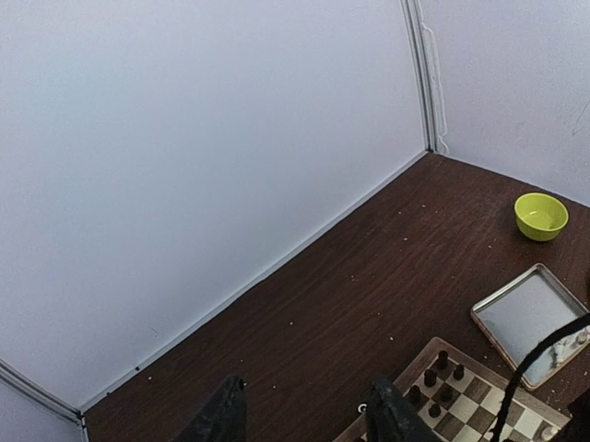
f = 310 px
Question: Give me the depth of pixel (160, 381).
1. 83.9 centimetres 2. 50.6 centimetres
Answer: 2. 50.6 centimetres

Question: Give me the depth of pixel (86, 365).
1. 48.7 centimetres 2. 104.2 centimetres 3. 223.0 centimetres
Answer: 1. 48.7 centimetres

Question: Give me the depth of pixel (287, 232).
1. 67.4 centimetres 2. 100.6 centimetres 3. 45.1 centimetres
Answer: 1. 67.4 centimetres

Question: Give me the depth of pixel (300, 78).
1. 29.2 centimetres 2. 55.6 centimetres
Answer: 2. 55.6 centimetres

